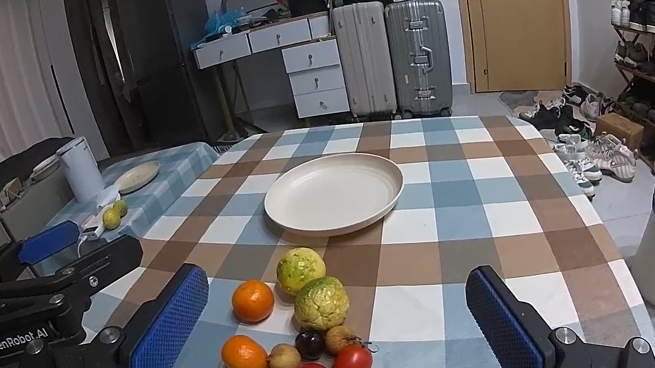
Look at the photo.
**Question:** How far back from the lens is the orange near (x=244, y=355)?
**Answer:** 0.214 m

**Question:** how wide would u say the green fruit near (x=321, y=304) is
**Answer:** 0.048 m

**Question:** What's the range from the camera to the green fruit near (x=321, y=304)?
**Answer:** 0.246 m

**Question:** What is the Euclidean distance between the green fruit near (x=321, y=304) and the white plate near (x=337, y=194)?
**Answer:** 0.235 m

